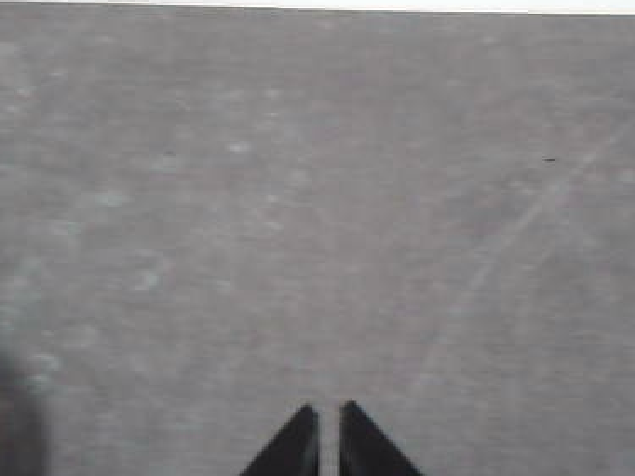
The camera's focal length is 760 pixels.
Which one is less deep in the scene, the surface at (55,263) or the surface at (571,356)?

the surface at (571,356)

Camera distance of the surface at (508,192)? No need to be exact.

0.43 m

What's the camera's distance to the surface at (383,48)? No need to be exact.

0.62 m

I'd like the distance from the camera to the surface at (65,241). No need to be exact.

0.38 m

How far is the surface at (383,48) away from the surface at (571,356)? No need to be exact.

0.37 m

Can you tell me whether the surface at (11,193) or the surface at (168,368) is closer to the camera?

the surface at (168,368)

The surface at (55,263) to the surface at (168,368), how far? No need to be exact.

0.10 m

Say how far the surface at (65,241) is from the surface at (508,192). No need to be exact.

0.24 m

